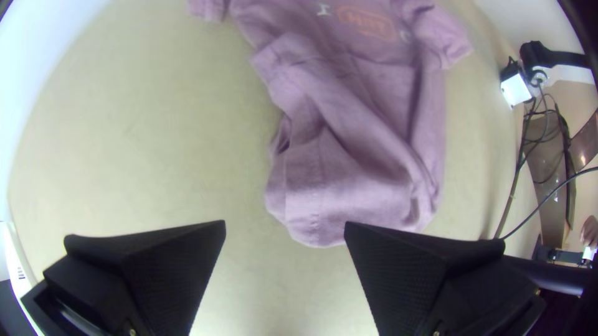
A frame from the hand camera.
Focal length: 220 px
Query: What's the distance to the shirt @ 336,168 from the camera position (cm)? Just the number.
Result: 12.8
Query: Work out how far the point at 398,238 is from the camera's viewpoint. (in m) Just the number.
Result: 0.066
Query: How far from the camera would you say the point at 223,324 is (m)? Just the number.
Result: 0.171
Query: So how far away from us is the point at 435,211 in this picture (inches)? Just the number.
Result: 7.1
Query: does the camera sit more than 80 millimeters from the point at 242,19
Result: Yes.
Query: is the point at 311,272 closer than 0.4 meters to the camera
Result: Yes.
